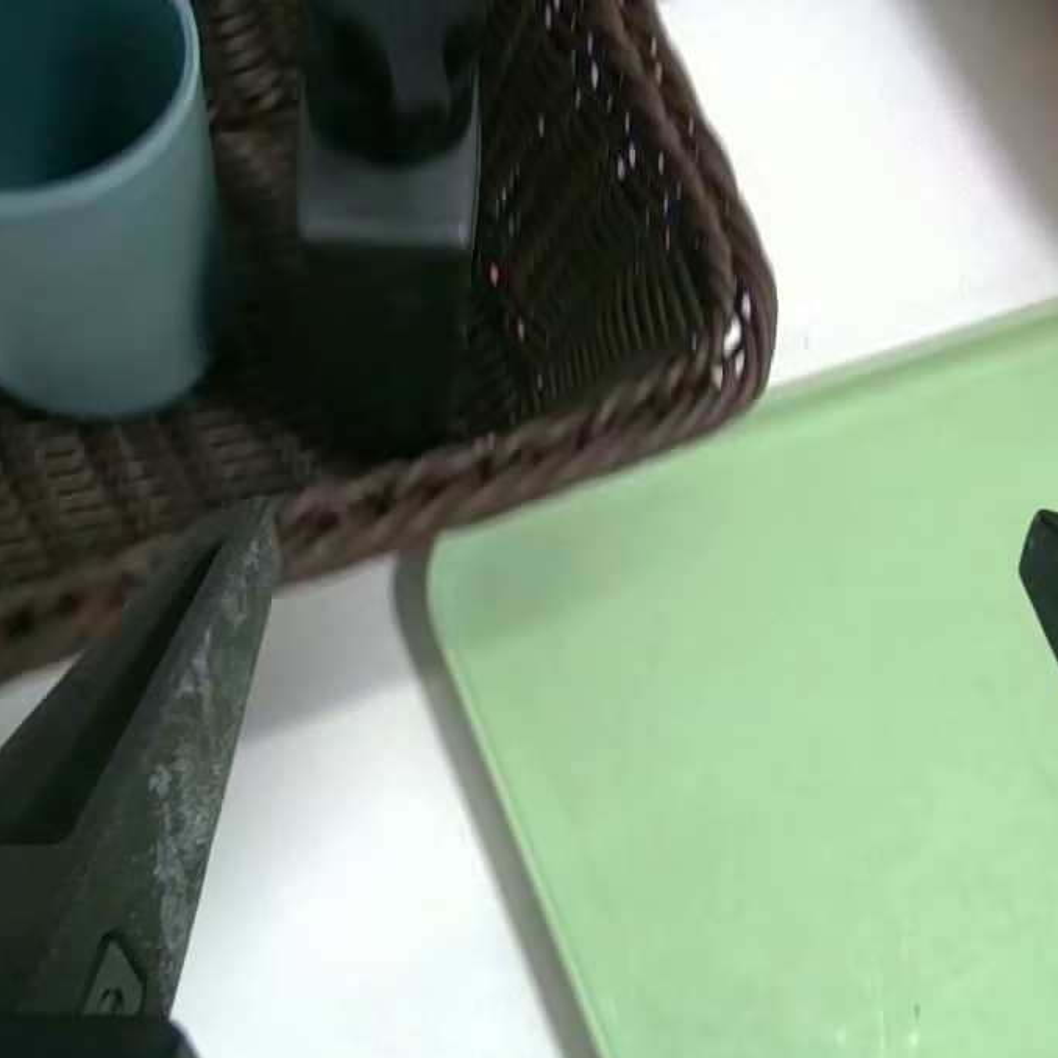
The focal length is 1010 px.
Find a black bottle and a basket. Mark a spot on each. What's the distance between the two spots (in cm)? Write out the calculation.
Black bottle: pixel (387, 184), depth ≈ 19.2 cm
Basket: pixel (678, 298), depth ≈ 22.8 cm
Difference across the image ≈ 6.1 cm
Depth difference = 22.8 − 19.2 = 3.6 cm
Total distance = √(difference across the image² + depth difference²) = √(6.1² + 3.6²) = 7.1 cm
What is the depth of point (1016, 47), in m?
0.402
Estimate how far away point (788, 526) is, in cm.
31.8
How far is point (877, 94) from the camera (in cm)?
38.2
